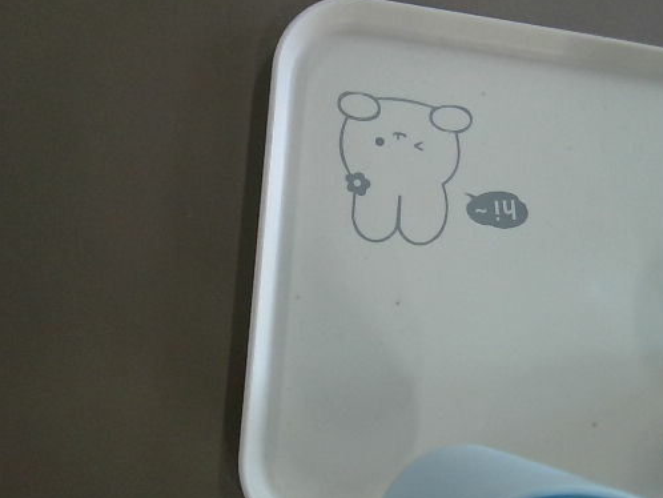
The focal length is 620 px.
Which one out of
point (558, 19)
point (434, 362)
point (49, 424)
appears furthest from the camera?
point (558, 19)

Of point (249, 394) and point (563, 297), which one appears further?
point (563, 297)

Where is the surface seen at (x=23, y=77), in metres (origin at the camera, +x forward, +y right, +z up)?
(0.246, -0.120, 0.067)

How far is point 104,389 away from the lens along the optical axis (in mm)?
238

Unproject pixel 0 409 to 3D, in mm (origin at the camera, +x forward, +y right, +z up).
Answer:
(231, -124, -60)

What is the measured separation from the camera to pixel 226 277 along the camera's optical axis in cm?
25.0

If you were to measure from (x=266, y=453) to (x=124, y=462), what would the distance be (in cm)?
5.4

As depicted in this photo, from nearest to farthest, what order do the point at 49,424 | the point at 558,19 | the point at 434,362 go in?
1. the point at 49,424
2. the point at 434,362
3. the point at 558,19

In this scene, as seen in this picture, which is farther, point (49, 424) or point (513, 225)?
point (513, 225)

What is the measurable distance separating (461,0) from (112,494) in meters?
0.254

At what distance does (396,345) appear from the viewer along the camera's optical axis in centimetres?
25.8

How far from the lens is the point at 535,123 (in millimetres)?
280

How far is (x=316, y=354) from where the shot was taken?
25.2cm

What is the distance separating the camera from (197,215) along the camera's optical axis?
0.251 meters

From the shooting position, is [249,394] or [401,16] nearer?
[249,394]

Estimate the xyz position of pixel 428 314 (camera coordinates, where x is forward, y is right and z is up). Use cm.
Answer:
(26.2, 4.1, -2.8)

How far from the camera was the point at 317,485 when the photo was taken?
0.246 m

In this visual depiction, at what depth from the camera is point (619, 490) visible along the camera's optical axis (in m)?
0.260

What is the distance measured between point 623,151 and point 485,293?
9.6 cm

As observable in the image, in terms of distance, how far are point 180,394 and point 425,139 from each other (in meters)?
0.148

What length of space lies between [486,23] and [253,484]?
0.708 feet

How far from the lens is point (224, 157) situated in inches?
10.05

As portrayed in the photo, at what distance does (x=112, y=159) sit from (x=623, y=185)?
224 mm
